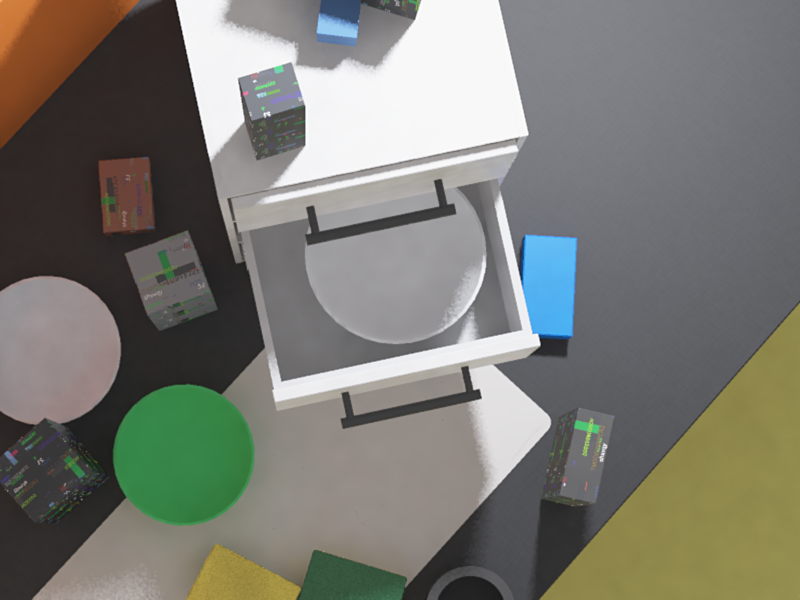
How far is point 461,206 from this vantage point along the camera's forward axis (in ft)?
7.468

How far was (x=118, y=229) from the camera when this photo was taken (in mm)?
2452

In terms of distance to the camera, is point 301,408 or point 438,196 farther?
point 301,408

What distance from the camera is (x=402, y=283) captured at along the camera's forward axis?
2.312 metres

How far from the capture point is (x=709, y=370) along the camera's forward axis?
2.489 metres

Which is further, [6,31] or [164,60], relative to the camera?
[164,60]

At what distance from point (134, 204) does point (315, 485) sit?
36.5 centimetres

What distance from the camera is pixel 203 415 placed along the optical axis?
8.041 ft

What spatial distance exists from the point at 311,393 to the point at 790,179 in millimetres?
672

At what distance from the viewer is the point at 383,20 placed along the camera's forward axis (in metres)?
2.026

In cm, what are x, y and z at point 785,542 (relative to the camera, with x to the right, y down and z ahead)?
(56.3, 35.4, 328.0)

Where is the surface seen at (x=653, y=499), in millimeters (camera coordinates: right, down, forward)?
(370, 291, 3279)

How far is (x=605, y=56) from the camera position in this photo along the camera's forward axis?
8.269ft

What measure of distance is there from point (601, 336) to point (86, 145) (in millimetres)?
608

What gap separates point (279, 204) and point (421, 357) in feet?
0.816

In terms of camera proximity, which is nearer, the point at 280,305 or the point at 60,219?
the point at 280,305

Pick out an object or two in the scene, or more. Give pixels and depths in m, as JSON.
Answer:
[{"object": "box", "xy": [126, 196], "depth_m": 2.456}, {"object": "bowl", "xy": [54, 350], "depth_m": 2.458}]

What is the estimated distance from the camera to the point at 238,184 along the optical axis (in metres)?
2.005
